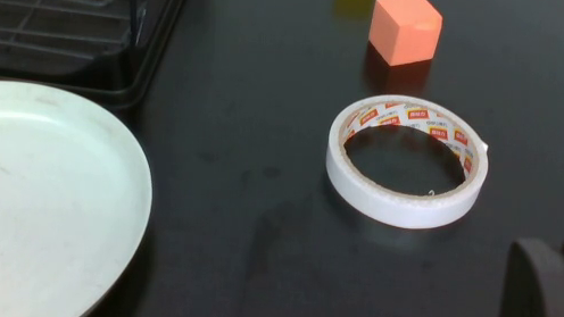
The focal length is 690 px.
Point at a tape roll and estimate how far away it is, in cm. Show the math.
Position in the image: (399, 209)
Edges: (329, 136), (480, 186)
Span in pixels = sqrt((480 - 329)^2 + (186 - 136)^2) = 159 px
True span ≈ 9.2 cm
Depth = focal length * true span / span in pixels = 690 * 9.2 / 159 = 39.9 cm
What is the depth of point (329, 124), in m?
0.458
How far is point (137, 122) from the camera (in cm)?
44.2
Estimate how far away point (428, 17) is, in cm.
50.1
